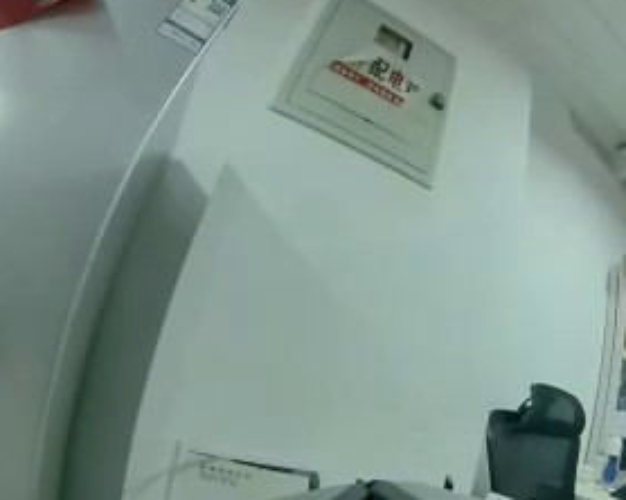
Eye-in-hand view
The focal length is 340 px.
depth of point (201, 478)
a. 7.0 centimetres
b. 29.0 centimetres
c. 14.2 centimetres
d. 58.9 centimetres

d. 58.9 centimetres

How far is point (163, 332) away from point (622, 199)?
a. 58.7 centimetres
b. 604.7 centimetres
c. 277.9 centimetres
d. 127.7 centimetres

c. 277.9 centimetres

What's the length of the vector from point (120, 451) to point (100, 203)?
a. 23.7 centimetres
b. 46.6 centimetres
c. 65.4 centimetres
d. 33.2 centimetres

c. 65.4 centimetres

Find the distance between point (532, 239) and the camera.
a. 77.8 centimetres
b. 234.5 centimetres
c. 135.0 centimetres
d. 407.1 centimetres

c. 135.0 centimetres

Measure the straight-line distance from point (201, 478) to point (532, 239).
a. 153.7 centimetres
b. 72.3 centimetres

a. 153.7 centimetres

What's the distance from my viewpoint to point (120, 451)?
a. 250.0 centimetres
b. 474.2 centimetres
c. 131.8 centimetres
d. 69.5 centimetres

d. 69.5 centimetres

